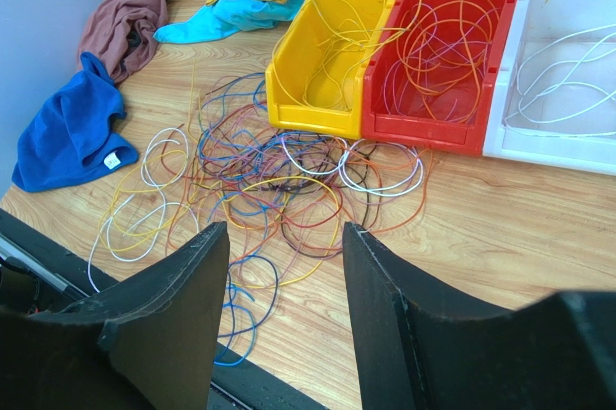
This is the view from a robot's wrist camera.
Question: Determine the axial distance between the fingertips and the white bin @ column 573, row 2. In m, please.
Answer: approx. 0.299 m

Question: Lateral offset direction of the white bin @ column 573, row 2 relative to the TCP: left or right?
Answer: right

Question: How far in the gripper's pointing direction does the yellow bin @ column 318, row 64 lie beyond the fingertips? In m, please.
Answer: approx. 0.381 m

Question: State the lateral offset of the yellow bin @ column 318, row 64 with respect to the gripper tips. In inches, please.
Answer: right: 1.8 in

